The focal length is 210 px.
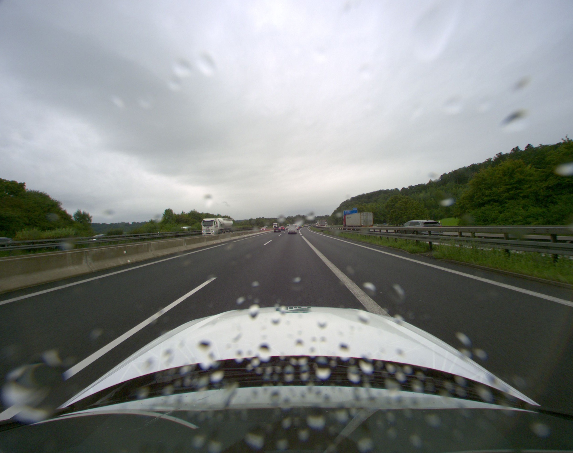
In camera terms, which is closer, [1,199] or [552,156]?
[552,156]

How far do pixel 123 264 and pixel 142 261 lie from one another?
880 mm

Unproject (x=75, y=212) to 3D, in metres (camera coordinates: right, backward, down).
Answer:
(-51.21, -51.11, -3.03)

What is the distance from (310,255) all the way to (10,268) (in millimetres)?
10125

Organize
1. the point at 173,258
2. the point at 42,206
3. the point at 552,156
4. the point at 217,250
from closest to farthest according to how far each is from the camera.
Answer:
the point at 173,258 < the point at 217,250 < the point at 552,156 < the point at 42,206

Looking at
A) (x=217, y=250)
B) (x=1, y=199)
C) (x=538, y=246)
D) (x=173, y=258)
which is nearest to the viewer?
(x=538, y=246)

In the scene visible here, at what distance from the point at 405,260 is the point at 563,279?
14.0 feet

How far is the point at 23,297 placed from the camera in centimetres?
503

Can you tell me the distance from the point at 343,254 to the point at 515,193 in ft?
94.2

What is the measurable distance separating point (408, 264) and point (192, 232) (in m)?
49.9

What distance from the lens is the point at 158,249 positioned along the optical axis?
1190 centimetres

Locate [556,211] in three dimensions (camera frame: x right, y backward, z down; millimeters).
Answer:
(24181, -19454, -1240)

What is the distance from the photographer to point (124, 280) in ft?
21.2

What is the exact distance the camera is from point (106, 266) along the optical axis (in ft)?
27.6

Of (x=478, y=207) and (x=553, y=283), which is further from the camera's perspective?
(x=478, y=207)

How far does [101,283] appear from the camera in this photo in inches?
242

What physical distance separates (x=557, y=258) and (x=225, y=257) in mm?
11918

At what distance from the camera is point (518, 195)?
25.5 meters

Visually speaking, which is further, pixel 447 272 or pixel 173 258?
pixel 173 258

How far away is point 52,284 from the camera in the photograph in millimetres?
6117

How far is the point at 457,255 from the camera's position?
335 inches

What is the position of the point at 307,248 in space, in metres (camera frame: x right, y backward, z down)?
(1.18, -14.54, 1.57)

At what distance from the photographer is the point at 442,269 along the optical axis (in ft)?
23.8
